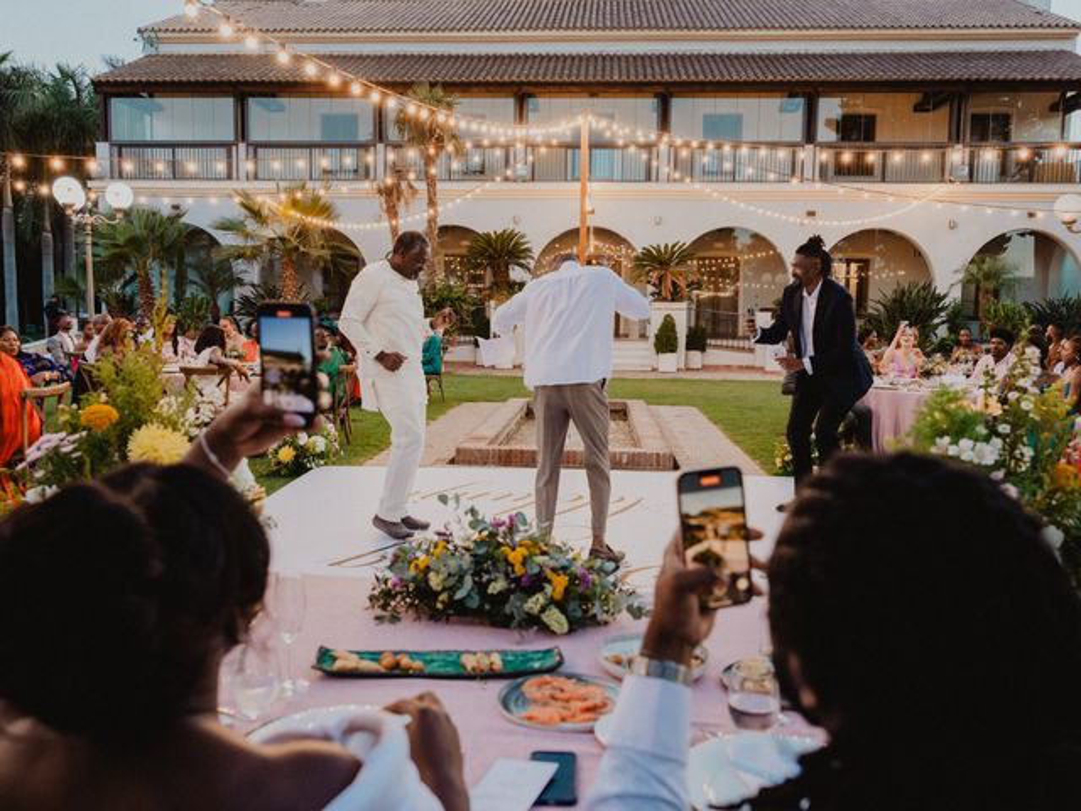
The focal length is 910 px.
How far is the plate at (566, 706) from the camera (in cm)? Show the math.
Edge pixels: (498, 698), (613, 705)
Physical size ≈ 24.6 cm
Size in pixels = √((613 - 498)² + (705 - 698)²) = 115 px
Distance from the camera = focal length × physical size / size in pixels = 910 × 24.6 / 115 = 194.7 cm
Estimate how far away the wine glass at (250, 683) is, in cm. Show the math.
Edge pixels: (251, 644), (251, 721)
Physical size ≈ 14.3 cm
Size in pixels = 721 - 644 = 77 px
Distance from the camera = focal length × physical size / size in pixels = 910 × 14.3 / 77 = 169.0 cm
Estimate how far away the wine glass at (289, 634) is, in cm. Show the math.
Edge pixels: (287, 575), (290, 698)
Physical size ≈ 23.5 cm
Size in pixels = √((290 - 287)² + (698 - 575)²) = 123 px
Distance from the camera = focal length × physical size / size in pixels = 910 × 23.5 / 123 = 173.9 cm
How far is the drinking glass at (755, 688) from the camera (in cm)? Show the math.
Edge pixels: (752, 656), (752, 729)
Physical size ≈ 13.2 cm
Size in pixels = 729 - 656 = 73 px
Distance from the camera = focal length × physical size / size in pixels = 910 × 13.2 / 73 = 164.5 cm
